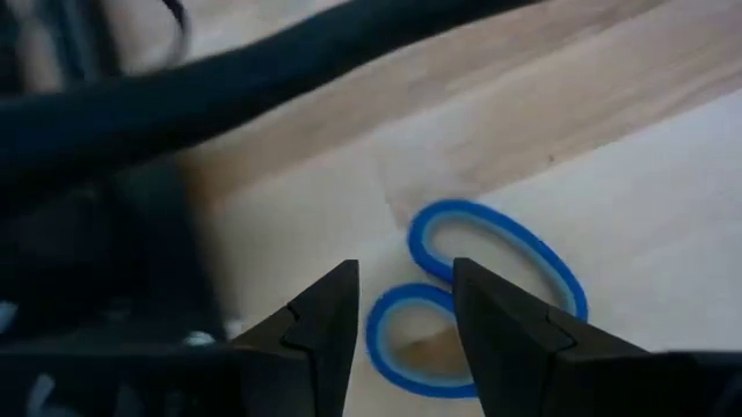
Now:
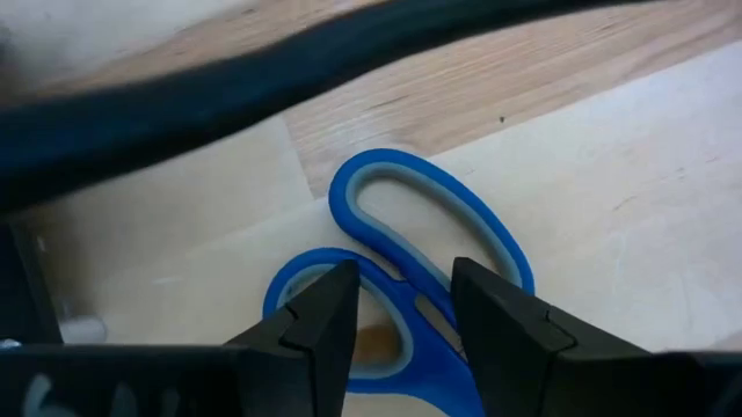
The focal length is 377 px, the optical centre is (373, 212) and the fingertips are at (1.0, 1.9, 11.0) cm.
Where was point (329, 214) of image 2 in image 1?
[409, 255]
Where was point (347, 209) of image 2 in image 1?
[423, 249]
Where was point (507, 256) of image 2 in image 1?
[561, 282]
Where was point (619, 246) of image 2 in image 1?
[661, 265]
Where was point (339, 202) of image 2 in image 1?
[416, 244]
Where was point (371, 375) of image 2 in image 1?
[452, 383]
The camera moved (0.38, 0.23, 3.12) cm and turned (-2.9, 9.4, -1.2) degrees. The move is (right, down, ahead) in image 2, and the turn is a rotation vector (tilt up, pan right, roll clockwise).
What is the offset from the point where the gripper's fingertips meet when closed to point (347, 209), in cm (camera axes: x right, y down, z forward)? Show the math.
In image 1: (423, 249)
Lens distortion: too large to triangulate
Depth by eye ≈ 10.6 cm
Right of the camera = (x - centre x) · depth / focal length = (347 - 373) · 10.6 / 377 = -0.7 cm
Down from the camera = (y - centre y) · depth / focal length = (209 - 212) · 10.6 / 377 = -0.1 cm
Offset = (right, down, depth) - fingertips = (-0.7, -0.1, 10.6) - (1.0, 1.9, 11.0) = (-1.7, -2.0, -0.4) cm
Between the fingers? no
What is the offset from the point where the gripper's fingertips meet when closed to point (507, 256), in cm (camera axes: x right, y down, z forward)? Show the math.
In image 1: (561, 282)
Lens distortion: small, but the shift is too small to rely on once the turn is undone
Depth by eye ≈ 11.1 cm
Right of the camera = (x - centre x) · depth / focal length = (507 - 373) · 11.1 / 377 = 3.9 cm
Down from the camera = (y - centre y) · depth / focal length = (256 - 212) · 11.1 / 377 = 1.3 cm
Offset = (right, down, depth) - fingertips = (3.9, 1.3, 11.1) - (1.0, 1.9, 11.0) = (2.9, -0.6, 0.1) cm
Between the fingers? maybe
